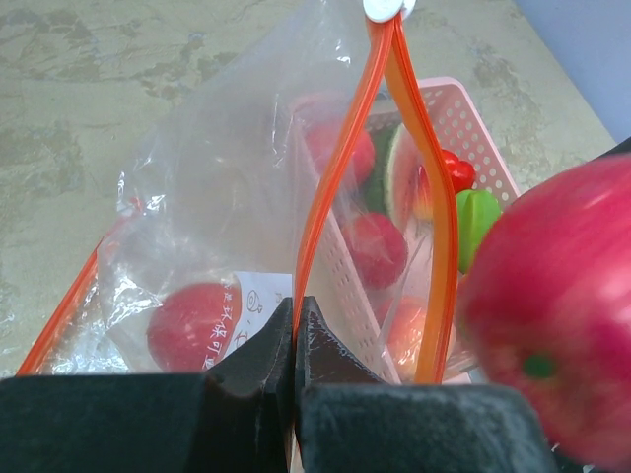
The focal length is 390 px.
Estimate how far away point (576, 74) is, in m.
0.642
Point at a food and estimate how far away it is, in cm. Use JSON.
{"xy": [390, 186], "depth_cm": 39.7}
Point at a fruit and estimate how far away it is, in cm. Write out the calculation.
Location: (378, 246)
Edges: (364, 215), (392, 283)
Apparent span = √((392 - 364)² + (283 - 215)²) = 74 px
Real span ≈ 7.3 cm
Distance = focal length × real span / apparent span = 390 × 7.3 / 74 = 38.5 cm
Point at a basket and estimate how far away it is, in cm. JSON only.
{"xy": [458, 127], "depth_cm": 45.4}
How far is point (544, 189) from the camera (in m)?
0.102
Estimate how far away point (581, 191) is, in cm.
9.3
